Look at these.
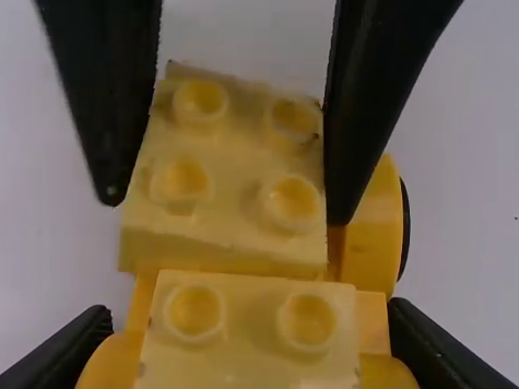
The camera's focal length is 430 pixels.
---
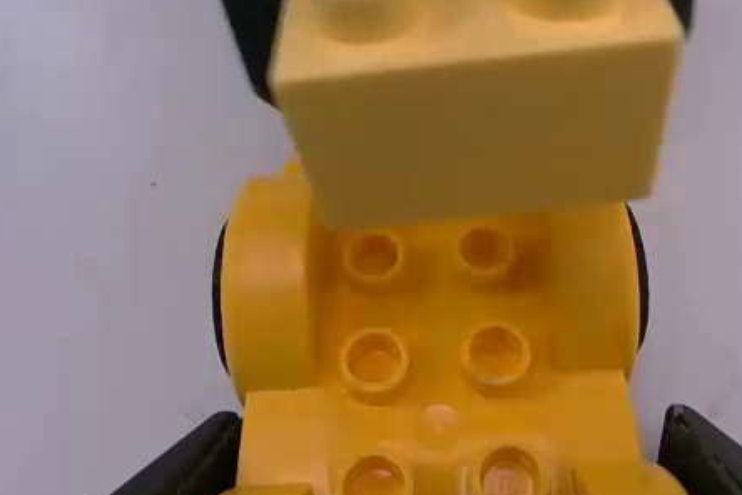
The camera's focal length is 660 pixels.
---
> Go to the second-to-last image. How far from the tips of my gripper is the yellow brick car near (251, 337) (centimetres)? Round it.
3 cm.
